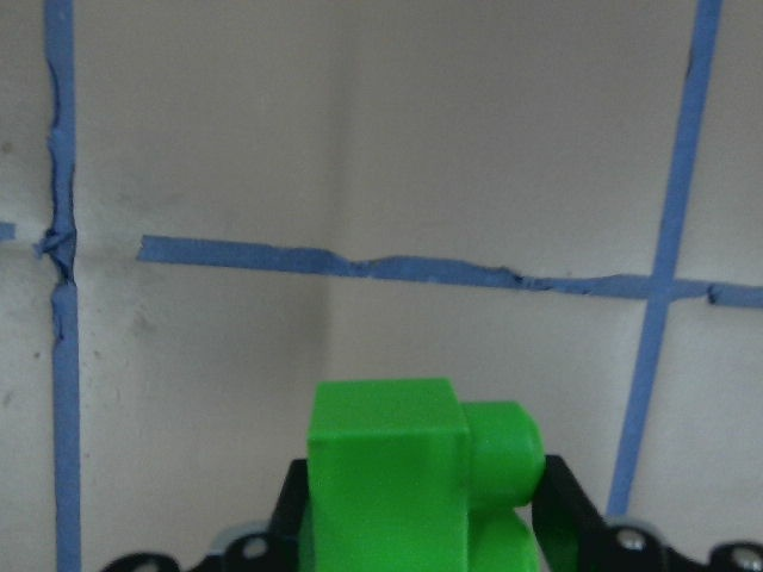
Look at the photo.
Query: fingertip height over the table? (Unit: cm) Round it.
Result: About 7 cm
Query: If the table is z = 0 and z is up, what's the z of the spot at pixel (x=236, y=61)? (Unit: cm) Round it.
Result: About 0 cm
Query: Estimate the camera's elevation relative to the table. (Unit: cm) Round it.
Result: About 22 cm
